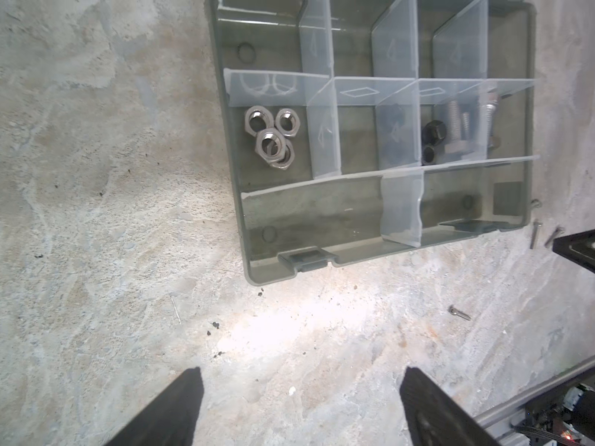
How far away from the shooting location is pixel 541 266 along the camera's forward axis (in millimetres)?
353

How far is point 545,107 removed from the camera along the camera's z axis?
33.2cm

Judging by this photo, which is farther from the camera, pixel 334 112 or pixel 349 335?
pixel 349 335

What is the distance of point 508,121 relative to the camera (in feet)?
0.87

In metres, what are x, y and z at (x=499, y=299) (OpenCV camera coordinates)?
(0.276, 0.098, 0.330)

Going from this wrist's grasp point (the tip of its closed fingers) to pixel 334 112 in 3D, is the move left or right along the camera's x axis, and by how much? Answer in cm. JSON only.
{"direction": "right", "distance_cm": 2.5}

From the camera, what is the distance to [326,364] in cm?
25.6

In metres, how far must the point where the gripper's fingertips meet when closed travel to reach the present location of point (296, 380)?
0.18

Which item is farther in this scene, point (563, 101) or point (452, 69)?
point (563, 101)

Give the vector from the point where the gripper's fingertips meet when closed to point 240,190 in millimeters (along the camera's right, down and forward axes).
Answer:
(-41, -76, 85)

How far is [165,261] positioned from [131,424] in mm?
157

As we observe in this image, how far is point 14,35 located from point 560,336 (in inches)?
27.58

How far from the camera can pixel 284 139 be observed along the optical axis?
0.20m

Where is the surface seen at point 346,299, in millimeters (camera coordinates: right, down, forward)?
(51, 76, 258)

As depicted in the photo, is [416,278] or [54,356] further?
[416,278]

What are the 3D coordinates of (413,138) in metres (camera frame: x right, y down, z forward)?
(0.097, -0.065, 0.209)

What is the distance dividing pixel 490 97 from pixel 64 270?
40.1 centimetres

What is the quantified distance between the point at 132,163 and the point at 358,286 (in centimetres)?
22.8

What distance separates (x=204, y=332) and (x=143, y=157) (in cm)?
14.3

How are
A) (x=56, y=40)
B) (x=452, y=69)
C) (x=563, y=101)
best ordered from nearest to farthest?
(x=56, y=40) → (x=452, y=69) → (x=563, y=101)

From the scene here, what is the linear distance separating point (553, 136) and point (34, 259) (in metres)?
0.58

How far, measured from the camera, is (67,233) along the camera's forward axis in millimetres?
185

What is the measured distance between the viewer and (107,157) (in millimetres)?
190

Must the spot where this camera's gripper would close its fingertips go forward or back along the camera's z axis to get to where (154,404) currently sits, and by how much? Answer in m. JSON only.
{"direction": "back", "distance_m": 0.020}

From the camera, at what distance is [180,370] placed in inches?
8.40

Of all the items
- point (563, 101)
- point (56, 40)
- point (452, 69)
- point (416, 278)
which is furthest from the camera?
point (563, 101)

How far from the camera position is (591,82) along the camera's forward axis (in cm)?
35.6
